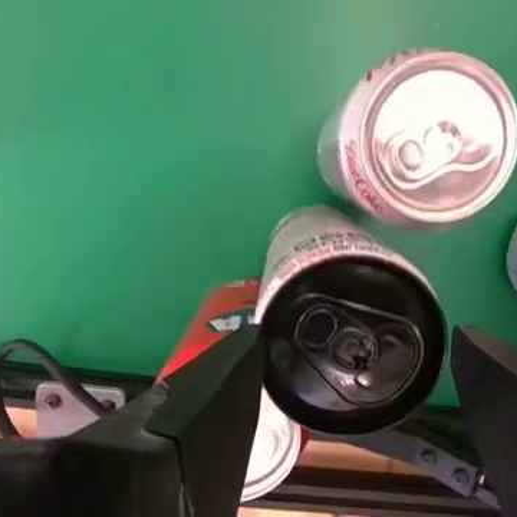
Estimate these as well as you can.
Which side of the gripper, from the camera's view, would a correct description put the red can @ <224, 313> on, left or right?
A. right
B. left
B. left
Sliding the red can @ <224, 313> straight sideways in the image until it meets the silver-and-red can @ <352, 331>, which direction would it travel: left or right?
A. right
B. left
A. right
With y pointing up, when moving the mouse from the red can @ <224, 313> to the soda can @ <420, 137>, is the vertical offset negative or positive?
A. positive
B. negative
A. positive
